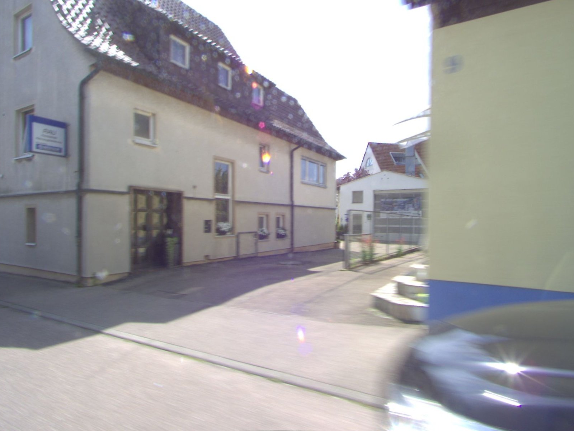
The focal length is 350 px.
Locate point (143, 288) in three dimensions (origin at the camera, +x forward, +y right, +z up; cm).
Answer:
(778, -321, -157)

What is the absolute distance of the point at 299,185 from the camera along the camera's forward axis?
16.4m

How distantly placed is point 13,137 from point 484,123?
1174 centimetres

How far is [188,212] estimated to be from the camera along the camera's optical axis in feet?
34.2

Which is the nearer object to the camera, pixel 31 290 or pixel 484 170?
pixel 484 170

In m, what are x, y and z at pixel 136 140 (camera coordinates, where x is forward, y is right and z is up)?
(8.90, -3.83, 1.84)

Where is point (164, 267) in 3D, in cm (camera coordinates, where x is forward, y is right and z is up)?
(985, -348, -142)

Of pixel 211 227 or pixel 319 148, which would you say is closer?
pixel 211 227

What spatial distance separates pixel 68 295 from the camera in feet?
23.4

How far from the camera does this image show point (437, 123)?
4319mm

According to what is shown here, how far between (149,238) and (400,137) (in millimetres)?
6918

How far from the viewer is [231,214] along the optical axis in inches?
486

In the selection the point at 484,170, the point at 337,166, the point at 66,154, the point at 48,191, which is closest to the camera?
the point at 484,170

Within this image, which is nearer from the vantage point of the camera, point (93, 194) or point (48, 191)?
point (93, 194)

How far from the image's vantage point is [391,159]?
5148 centimetres

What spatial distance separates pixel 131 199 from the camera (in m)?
8.75

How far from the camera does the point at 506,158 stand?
397 cm

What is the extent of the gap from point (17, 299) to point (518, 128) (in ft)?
28.7

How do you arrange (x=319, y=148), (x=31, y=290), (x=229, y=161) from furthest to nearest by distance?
(x=319, y=148), (x=229, y=161), (x=31, y=290)

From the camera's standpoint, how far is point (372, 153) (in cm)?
5222

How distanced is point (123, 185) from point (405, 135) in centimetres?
664

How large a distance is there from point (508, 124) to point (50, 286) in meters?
9.19

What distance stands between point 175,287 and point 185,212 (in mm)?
3105
